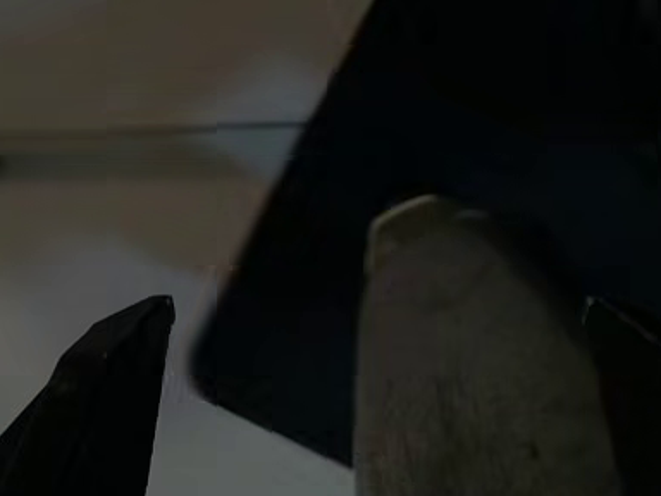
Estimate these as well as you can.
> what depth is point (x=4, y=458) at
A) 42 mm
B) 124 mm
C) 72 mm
C) 72 mm
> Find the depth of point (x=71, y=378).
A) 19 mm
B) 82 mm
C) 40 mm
B) 82 mm
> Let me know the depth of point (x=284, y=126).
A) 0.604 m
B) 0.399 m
A) 0.604 m
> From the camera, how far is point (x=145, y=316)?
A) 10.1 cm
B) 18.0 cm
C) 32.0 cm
A) 10.1 cm
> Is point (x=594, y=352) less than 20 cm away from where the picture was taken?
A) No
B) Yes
B) Yes
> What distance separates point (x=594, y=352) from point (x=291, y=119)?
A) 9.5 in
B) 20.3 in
B) 20.3 in
